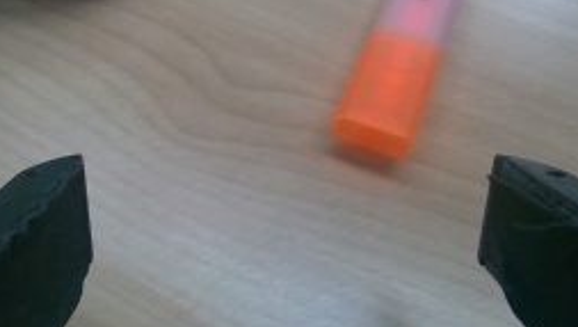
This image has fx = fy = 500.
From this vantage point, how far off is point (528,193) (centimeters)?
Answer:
8.6 cm
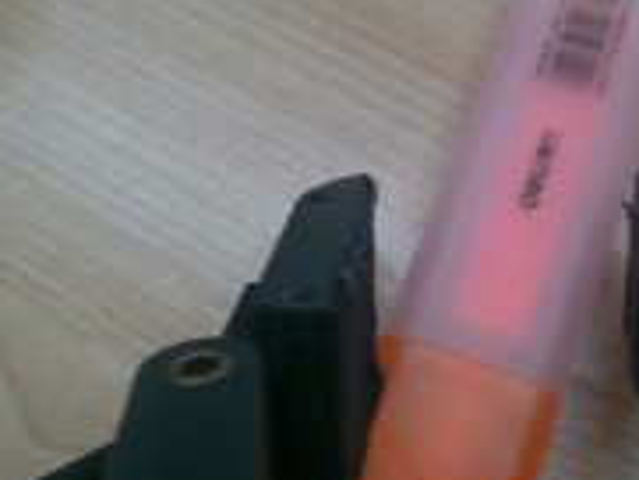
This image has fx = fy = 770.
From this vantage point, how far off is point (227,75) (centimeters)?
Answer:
13.0 cm
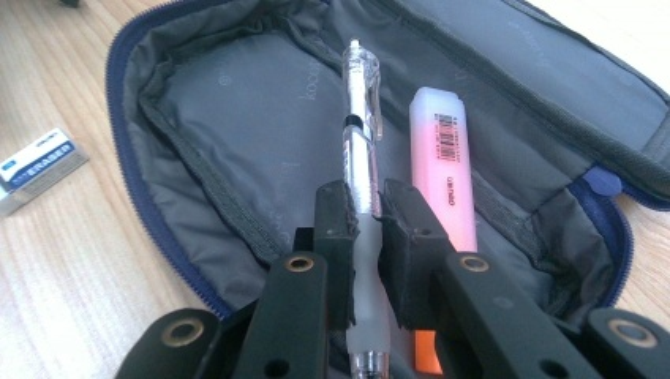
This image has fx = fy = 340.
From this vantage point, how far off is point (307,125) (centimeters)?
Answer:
17.4 cm
